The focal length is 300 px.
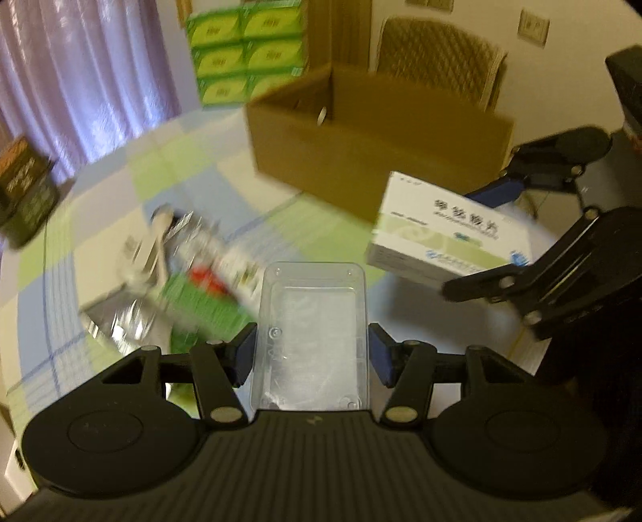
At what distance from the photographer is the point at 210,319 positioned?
249 mm

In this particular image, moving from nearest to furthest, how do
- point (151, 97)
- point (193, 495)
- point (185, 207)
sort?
point (193, 495) < point (185, 207) < point (151, 97)

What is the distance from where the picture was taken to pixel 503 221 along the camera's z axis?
0.626ft

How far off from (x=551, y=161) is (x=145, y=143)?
0.71m

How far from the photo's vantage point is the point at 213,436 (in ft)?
0.17

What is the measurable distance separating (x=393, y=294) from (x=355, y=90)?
367 mm

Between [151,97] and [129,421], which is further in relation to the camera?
[151,97]

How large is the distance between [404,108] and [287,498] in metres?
0.52

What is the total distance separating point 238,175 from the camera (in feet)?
1.53

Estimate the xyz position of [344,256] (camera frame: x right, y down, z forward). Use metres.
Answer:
(0.035, -0.001, 0.357)

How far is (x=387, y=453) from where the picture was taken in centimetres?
4.9

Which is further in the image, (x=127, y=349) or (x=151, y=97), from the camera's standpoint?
(x=151, y=97)

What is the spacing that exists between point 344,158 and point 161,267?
25.8 cm

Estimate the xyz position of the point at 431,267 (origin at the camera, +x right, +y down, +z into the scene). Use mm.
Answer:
(71, 7, 174)

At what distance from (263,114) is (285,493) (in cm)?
38.1

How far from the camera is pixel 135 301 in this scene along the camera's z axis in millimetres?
271

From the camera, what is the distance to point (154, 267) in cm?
34.2

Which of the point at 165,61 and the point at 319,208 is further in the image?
the point at 165,61

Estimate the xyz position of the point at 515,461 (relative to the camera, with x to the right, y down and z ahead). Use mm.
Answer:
(39, 40, 39)

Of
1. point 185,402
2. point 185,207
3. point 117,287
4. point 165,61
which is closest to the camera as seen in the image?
point 185,402

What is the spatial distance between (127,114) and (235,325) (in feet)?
4.46

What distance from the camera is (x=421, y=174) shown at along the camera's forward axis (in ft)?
0.92

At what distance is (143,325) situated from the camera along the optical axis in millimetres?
251
